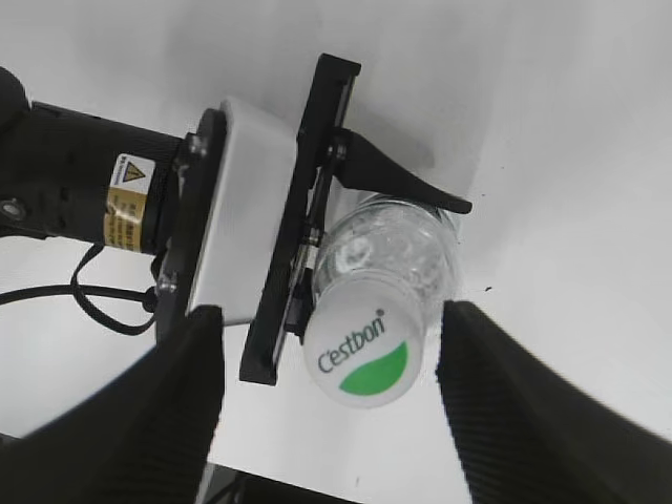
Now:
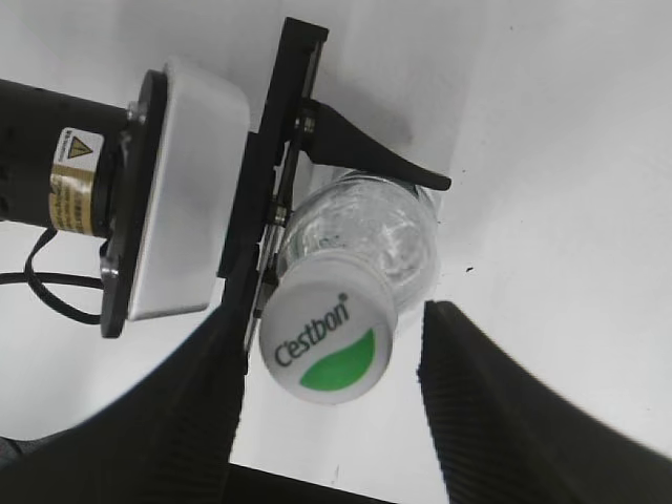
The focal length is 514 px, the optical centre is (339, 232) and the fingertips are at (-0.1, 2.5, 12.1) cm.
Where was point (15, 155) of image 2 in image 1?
[75, 178]
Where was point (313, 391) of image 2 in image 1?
[351, 395]
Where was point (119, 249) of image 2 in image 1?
[177, 266]
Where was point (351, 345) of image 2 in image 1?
[386, 355]
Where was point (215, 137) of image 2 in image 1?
[267, 169]
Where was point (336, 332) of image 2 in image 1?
[373, 343]
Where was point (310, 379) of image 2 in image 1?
[349, 384]
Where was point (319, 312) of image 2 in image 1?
[358, 325]
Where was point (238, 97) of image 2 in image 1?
[289, 134]
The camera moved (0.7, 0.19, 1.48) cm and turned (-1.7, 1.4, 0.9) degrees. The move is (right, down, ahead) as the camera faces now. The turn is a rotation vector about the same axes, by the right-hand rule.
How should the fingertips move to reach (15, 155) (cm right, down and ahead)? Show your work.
Same point in image 1: (75, 178)
Lens distortion: small
With the camera's turn undone = (75, 178) rotated by (1.7, -1.4, -0.9) degrees = (57, 166)
Disparity in x = 57 - 15 = 42 px
Pixels from centre = 57 - 339 = -282 px
Depth = (focal length * move right - pixels from centre * move ahead) / disparity = (514 * 0.7 - (-282) * 1.48) / 42 = (359.8 - (-417.36)) / 42 = 777.16 / 42 = 18.5 cm
Right of the camera ~ -11.5 cm
Down from the camera ~ -2.7 cm
Offset = (right, down, depth) - fingertips = (-11.5, -2.7, 18.5) - (-0.1, 2.5, 12.1) = (-11.4, -5.2, 6.4) cm
Between the fingers? no
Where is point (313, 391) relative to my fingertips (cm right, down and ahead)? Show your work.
Same point in image 1: (351, 395)
Lens distortion: small
With the camera's turn undone = (351, 395) rotated by (1.7, -1.4, -0.9) degrees = (341, 378)
Disparity in x = 341 - 313 = 28 px
Pixels from centre = 341 - 339 = 2 px
Depth = (focal length * move right - pixels from centre * move ahead) / disparity = (514 * 0.7 - 2 * 1.48) / 28 = (359.8 - 2.96) / 28 = 356.84 / 28 = 12.7 cm
Right of the camera = (x - centre x) * depth / focal length = (313 - 339) * 12.7 / 514 = -0.6 cm
Down from the camera = (y - centre y) * depth / focal length = (391 - 232) * 12.7 / 514 = 3.9 cm
Offset = (right, down, depth) - fingertips = (-0.6, 3.9, 12.7) - (-0.1, 2.5, 12.1) = (-0.5, 1.4, 0.6) cm
Between the fingers? maybe
